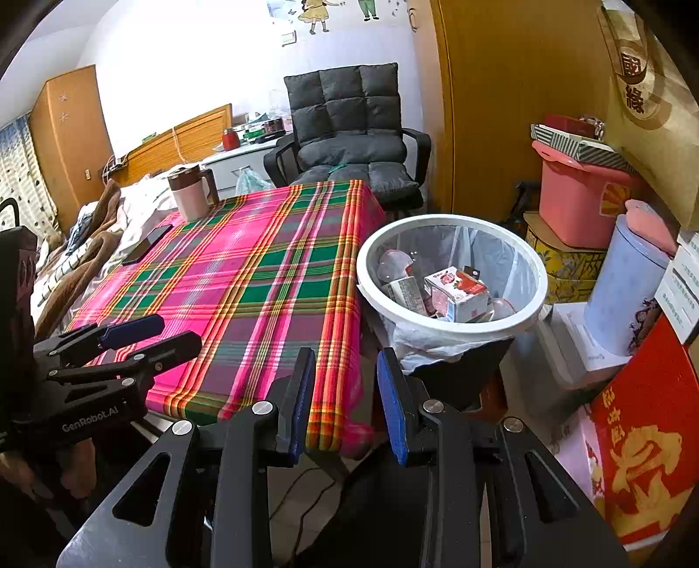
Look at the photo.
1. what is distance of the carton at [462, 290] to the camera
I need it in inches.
Its depth is about 11.7 inches.
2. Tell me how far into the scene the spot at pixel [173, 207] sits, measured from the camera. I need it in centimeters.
Depth: 96.4 centimeters.
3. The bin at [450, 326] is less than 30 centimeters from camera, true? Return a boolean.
true
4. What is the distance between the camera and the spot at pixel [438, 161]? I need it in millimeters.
707 millimeters or so.
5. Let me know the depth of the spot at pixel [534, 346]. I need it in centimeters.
Close to 51.1 centimeters.
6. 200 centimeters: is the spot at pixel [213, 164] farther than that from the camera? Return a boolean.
false
